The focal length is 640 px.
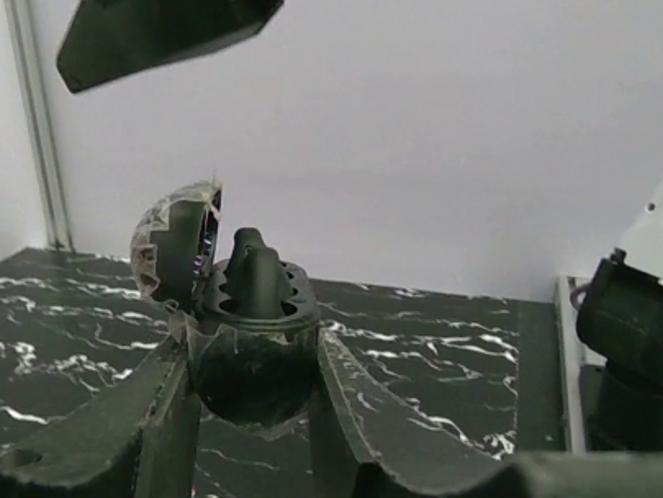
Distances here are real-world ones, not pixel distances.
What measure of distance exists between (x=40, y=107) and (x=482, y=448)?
75.7 cm

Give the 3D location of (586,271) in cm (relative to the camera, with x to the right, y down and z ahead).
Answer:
(30.2, 2.7, 79.5)

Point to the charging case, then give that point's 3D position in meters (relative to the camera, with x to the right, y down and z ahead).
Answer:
[251,323], at (-0.014, 0.013, 0.110)

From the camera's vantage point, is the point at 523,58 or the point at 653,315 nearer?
the point at 653,315

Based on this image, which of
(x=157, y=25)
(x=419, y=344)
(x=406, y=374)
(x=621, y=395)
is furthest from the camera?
(x=419, y=344)

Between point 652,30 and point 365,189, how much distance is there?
34.5cm

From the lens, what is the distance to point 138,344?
2.182 ft

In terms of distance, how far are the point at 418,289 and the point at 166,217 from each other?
0.757 meters

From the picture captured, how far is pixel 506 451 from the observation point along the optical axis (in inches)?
20.43

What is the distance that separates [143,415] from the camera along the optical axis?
0.089 metres

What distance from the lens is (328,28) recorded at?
2.503 ft

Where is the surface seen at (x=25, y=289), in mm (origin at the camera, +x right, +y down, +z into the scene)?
(-398, 52, 791)

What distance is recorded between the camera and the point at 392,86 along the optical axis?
2.524ft

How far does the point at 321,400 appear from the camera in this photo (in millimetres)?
111

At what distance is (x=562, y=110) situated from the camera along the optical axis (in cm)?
73.6

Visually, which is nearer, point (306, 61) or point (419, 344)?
point (419, 344)

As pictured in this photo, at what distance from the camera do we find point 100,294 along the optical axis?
77.5 cm

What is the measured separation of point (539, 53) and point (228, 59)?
36.6 centimetres
